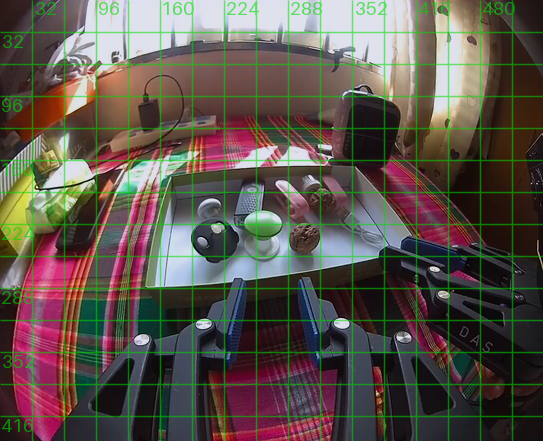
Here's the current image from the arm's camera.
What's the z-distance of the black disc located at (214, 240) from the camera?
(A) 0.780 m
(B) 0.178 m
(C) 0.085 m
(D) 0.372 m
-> (B)
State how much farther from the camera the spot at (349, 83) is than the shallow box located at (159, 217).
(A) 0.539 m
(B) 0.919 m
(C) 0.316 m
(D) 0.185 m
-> (C)
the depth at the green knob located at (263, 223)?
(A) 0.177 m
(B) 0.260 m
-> (A)
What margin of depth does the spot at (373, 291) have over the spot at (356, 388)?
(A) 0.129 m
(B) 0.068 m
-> (A)
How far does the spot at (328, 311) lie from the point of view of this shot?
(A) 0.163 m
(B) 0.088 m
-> (B)
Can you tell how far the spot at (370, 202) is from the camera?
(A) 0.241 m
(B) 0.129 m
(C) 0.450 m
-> (A)
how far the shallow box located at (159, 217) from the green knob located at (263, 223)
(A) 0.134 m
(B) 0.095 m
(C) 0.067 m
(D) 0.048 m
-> (B)
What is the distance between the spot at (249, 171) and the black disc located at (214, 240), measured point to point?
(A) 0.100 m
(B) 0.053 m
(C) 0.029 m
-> (A)
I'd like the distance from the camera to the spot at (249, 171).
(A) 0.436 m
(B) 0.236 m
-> (B)
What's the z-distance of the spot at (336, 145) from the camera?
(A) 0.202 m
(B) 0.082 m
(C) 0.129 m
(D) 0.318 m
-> (D)
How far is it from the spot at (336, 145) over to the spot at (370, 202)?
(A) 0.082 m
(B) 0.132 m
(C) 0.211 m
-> (B)
